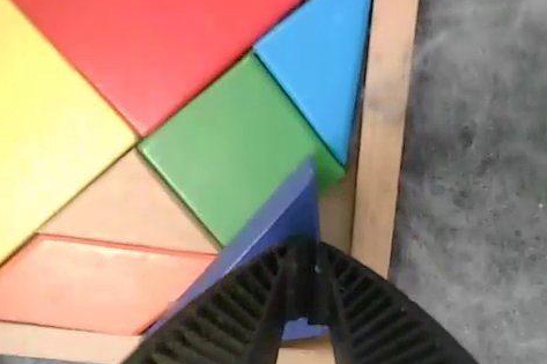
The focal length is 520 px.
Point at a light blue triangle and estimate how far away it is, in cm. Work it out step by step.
Pixel: (317, 57)
Opposite edges: (257, 42), (363, 56)
Size in the image = √((363 - 257)² + (56 - 42)²) = 107 px
Physical size ≈ 2.4 cm
Distance = focal length · physical size / size in the image = 520 · 2.4 / 107 = 11.7 cm
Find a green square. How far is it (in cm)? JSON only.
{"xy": [224, 149], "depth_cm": 12.4}
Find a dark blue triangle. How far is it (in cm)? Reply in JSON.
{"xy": [271, 236], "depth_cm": 11.7}
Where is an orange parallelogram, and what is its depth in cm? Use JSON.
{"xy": [80, 282], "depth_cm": 13.5}
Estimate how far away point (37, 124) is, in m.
0.12
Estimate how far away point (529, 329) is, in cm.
14.2
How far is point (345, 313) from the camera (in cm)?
10.4
